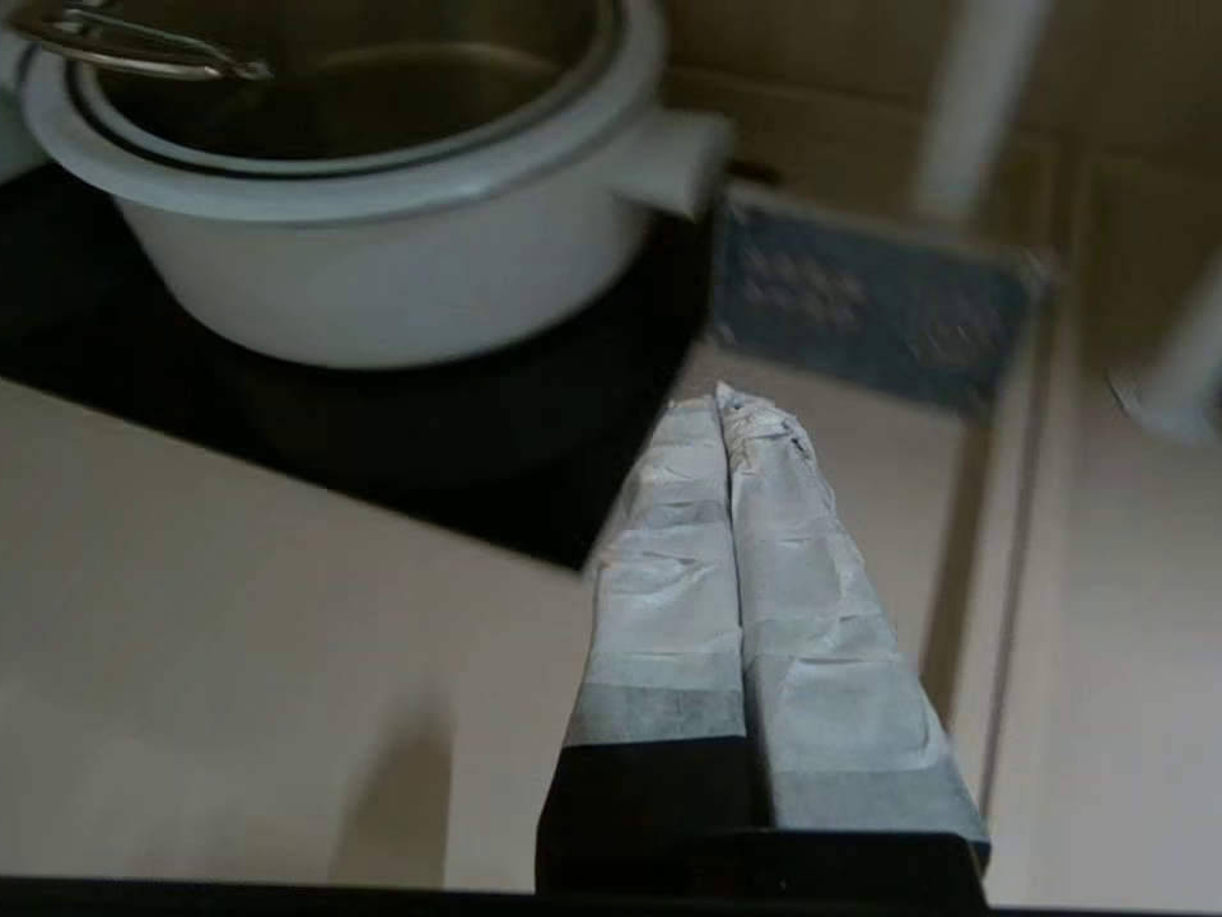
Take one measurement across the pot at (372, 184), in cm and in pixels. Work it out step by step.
True size ≈ 30.0 cm
Endpoints: (92, 184), (714, 184)
Size in the image = 714 - 92 = 622 px
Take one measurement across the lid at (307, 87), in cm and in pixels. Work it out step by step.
True size ≈ 26.3 cm
Endpoints: (71, 87), (587, 87)
Size in the image = 587 - 71 = 516 px
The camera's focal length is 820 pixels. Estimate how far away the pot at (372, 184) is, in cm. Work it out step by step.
Distance = focal length × true size / size in the image = 820 × 30.0 / 622 = 39.5 cm
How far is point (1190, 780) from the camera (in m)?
0.31
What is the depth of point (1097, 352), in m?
0.44
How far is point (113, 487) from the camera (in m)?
0.40
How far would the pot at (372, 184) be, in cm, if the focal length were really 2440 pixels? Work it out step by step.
Distance = focal length × true size / size in the image = 2440 × 30.0 / 622 = 117.7 cm
